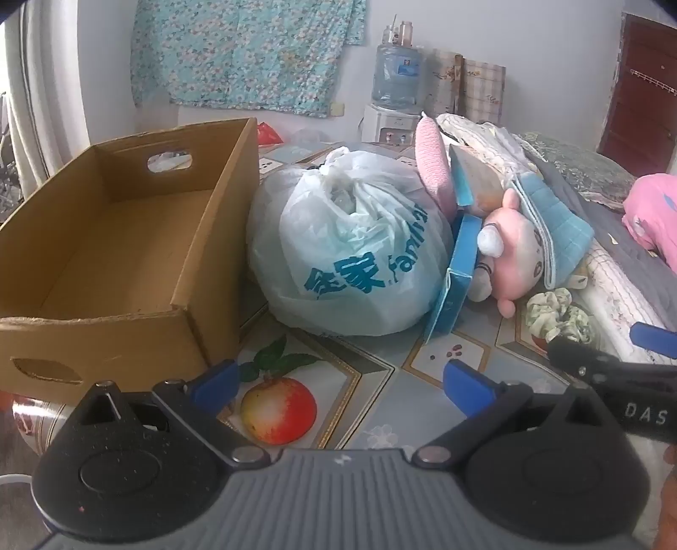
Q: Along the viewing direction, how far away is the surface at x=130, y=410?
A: 6.8 cm.
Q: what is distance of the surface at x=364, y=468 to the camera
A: 5.6 cm.
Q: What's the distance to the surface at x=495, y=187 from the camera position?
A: 31.2 cm.
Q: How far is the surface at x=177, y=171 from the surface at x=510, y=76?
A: 214.0 cm.
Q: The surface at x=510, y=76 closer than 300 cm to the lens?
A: Yes.
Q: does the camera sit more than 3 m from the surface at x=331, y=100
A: No.
